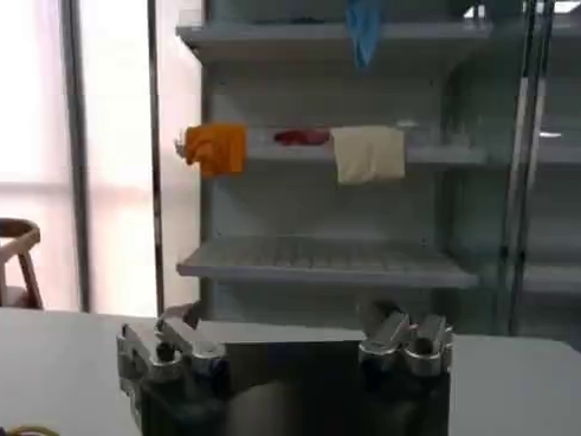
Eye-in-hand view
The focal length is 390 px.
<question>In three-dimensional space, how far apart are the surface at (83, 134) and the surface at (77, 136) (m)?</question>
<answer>About 0.029 m apart.</answer>
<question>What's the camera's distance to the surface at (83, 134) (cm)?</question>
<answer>180.3 cm, roughly.</answer>
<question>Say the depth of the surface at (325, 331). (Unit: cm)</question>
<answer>Maybe 63.5 cm.</answer>
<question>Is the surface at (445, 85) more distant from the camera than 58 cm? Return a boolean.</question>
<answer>true</answer>
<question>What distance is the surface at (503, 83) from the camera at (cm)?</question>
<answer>108.2 cm.</answer>
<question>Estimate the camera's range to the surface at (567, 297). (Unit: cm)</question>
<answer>Its depth is about 127.1 cm.</answer>
